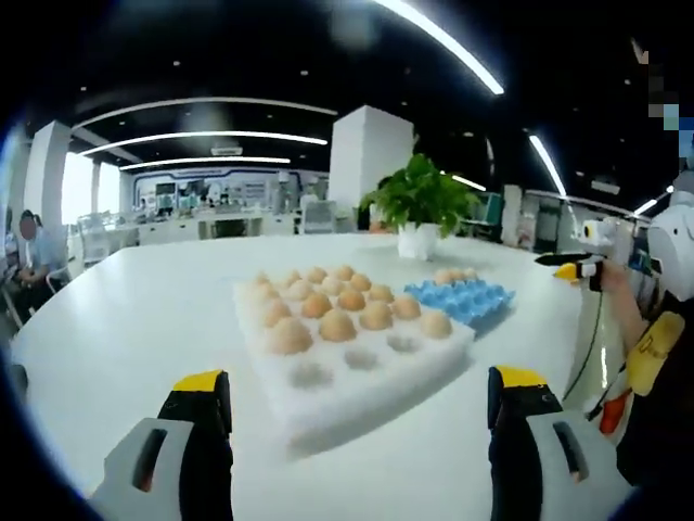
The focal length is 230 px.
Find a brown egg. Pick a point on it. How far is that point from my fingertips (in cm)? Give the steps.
Where the fingertips would meet: pixel (350, 353), depth ≈ 12.4 cm
Brown egg: pixel (317, 304), depth ≈ 27.1 cm
Forward = object depth - fingertip depth = 27.1 - 12.4 = 14.7 cm
Right of the fingertips ≈ -4.3 cm
Down from the fingertips ≈ -0.3 cm
Distance = sqrt(forward^2 + right^2 + down^2) = sqrt(14.7^2 + (-4.3)^2 + (-0.3)^2) = 15.3 cm
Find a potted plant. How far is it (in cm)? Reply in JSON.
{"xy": [425, 205], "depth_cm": 66.3}
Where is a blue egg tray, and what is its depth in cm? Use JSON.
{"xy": [471, 303], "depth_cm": 34.0}
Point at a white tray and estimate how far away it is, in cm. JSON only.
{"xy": [323, 415], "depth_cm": 15.0}
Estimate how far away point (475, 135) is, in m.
3.443
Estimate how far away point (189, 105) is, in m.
2.364
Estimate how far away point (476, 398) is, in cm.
17.6
